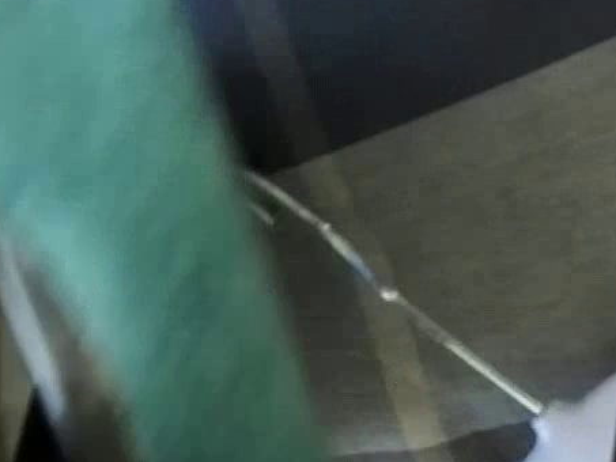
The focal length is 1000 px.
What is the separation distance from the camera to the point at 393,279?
226mm

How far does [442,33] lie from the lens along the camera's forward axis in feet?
0.719

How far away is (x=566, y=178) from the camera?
0.222 meters

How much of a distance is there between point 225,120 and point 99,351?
0.097m

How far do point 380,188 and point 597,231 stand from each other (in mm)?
46

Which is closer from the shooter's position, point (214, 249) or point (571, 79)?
point (214, 249)

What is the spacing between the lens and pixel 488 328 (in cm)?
22.6

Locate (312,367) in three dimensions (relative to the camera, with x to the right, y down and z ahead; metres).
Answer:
(0.001, 0.031, 0.230)

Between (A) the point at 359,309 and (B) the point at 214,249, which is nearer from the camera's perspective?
(B) the point at 214,249

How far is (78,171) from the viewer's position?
0.134 meters

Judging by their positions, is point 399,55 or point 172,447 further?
point 399,55

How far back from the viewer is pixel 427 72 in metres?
0.220

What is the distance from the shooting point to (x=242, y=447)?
142mm

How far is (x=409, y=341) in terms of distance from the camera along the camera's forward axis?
228 mm

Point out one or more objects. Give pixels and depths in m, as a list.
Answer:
- box (192,367): 0.139 m

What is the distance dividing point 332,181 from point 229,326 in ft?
0.289

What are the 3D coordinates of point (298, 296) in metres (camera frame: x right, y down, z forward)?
(-0.002, 0.015, 0.228)
